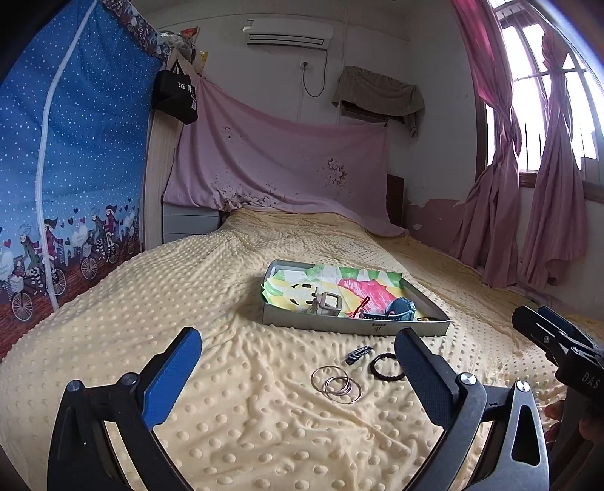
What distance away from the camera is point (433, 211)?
1501 millimetres

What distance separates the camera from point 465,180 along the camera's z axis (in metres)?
1.127

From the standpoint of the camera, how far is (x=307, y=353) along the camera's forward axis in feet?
0.955

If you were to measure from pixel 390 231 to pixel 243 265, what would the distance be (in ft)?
4.430

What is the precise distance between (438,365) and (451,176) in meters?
1.688

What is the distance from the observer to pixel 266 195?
1522 mm

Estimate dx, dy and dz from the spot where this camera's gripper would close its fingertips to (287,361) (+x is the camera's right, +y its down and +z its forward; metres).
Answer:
(-0.013, 0.088, 0.143)

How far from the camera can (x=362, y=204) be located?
1.830m

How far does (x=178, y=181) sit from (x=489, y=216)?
1885mm

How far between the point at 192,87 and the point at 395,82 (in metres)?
1.705

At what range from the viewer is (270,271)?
0.508 metres

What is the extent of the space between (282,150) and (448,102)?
1393mm

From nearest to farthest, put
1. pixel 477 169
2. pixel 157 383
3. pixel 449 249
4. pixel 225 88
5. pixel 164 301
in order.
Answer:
pixel 157 383 → pixel 164 301 → pixel 477 169 → pixel 449 249 → pixel 225 88

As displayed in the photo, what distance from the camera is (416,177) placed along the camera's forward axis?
1.720 metres

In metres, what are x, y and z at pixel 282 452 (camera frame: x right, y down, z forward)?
(-0.014, 0.164, 0.152)

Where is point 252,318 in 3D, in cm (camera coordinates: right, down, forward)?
(-7.2, 8.8, 35.8)

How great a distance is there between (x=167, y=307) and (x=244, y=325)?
5.14 inches

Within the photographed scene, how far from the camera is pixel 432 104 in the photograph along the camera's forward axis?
135.2 cm

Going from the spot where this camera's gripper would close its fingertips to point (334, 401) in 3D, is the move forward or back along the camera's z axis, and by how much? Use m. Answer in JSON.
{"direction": "forward", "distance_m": 0.093}

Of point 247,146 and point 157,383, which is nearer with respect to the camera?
point 157,383

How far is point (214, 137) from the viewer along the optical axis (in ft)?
4.986

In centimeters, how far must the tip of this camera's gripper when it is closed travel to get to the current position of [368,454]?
15.4

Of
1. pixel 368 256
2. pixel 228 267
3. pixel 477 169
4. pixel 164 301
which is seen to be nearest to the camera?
pixel 164 301

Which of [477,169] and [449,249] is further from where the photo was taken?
[449,249]

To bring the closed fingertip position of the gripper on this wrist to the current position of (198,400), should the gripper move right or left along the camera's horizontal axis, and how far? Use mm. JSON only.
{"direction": "left", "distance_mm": 99}

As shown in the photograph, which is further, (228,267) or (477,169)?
(477,169)

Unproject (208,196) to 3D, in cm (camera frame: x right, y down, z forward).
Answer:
(-58.1, -42.8, 138.2)
